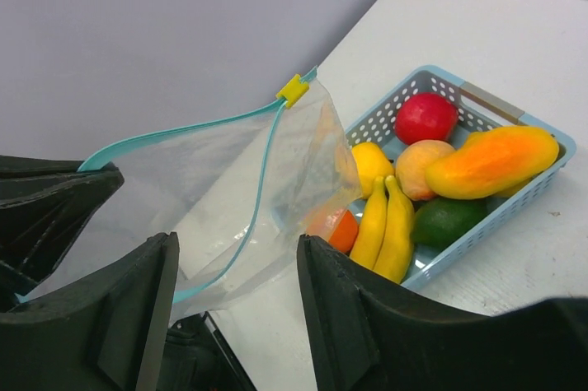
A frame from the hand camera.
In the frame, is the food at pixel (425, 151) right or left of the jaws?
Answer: right
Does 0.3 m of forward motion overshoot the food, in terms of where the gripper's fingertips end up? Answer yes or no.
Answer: yes
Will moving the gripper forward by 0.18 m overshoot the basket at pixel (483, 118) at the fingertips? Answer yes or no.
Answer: no
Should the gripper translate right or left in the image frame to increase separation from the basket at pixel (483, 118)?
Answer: left
